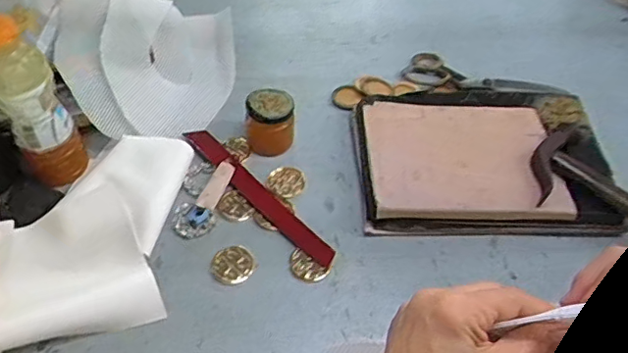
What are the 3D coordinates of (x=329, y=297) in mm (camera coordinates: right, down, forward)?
(16, 126, 569)

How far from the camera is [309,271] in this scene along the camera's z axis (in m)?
0.585

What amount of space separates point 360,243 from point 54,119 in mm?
363

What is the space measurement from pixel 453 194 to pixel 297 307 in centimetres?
21.0

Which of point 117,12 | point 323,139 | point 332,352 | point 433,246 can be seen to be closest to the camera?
point 332,352

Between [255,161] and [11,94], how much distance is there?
0.902ft

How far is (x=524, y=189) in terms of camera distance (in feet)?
1.994

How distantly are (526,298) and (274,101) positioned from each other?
0.401m

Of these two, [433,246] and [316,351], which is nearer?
[316,351]

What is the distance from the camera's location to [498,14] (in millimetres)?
852

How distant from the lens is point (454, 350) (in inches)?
11.98

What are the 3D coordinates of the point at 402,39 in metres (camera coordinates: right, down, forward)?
(0.134, -0.206, 0.823)

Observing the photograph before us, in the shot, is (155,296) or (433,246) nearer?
(155,296)

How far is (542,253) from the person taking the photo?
612 millimetres

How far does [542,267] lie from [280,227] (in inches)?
11.47

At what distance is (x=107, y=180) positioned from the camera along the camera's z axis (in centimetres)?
61.6

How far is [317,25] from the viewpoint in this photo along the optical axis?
844 mm

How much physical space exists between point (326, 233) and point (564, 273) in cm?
26.3

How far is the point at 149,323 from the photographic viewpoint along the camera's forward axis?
0.543 metres

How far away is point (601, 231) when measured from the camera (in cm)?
61.1

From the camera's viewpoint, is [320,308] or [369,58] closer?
[320,308]

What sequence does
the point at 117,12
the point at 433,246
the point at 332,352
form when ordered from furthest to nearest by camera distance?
the point at 117,12 → the point at 433,246 → the point at 332,352

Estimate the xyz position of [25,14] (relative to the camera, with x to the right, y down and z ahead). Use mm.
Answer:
(-393, -221, 745)
